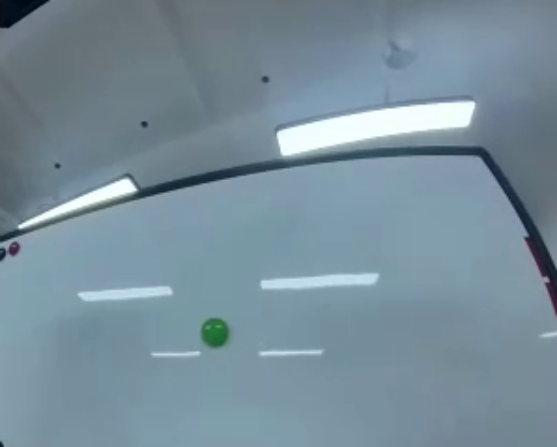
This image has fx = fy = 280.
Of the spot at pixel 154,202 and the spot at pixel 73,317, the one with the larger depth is the spot at pixel 154,202.
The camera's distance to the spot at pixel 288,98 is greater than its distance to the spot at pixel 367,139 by 24 inches.
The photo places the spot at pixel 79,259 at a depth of 14 inches.
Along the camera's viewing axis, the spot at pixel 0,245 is 16 inches out.
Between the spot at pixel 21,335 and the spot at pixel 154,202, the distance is 11 inches.
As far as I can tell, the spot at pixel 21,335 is 11 inches from the camera.
